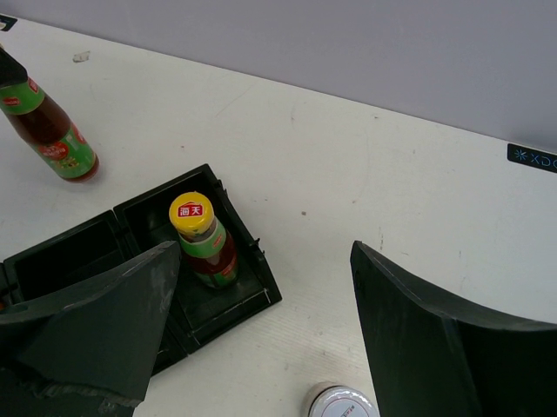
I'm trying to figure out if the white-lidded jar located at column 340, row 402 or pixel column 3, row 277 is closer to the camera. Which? The white-lidded jar located at column 340, row 402.
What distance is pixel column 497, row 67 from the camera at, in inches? Around 17.2 in.
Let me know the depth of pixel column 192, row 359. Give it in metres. Around 0.394 m.
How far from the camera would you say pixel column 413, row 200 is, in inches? Around 19.1 in.
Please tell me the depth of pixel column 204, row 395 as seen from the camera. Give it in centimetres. Around 37.9 cm.
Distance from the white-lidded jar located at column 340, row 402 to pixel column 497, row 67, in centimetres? Around 44.5 cm.
